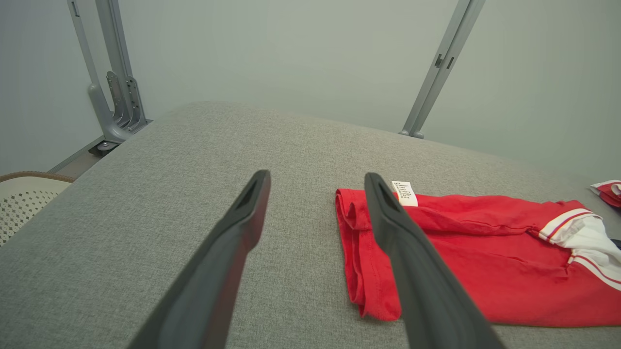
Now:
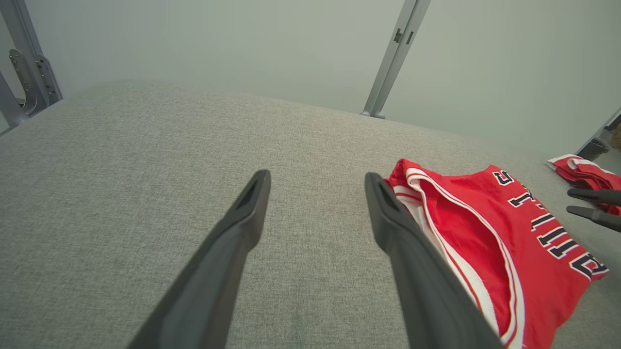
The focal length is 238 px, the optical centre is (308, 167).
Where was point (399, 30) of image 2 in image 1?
[440, 55]
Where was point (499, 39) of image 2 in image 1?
[543, 64]
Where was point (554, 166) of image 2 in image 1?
[597, 190]
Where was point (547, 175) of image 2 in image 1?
[589, 199]
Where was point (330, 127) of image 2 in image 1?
[375, 146]
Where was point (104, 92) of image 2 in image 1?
[195, 111]
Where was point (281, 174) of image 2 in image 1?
[336, 183]
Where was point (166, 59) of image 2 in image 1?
[230, 82]
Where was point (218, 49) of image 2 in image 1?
[274, 74]
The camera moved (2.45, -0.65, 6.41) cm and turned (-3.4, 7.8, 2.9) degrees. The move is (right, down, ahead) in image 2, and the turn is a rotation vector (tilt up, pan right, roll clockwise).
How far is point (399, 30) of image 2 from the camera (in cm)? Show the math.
Match in image 1: (440, 55)
Lens distortion: small
Corrected for the turn = (440, 55) rotated by (3.4, -7.8, -2.9) degrees = (398, 39)
Parallax in y = 39 - 30 = 9 px, too small to triangulate
Depth ≈ 63.6 cm
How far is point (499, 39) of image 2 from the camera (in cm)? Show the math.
Match in image 1: (543, 64)
Lens distortion: too large to triangulate
Depth ≈ 65.6 cm
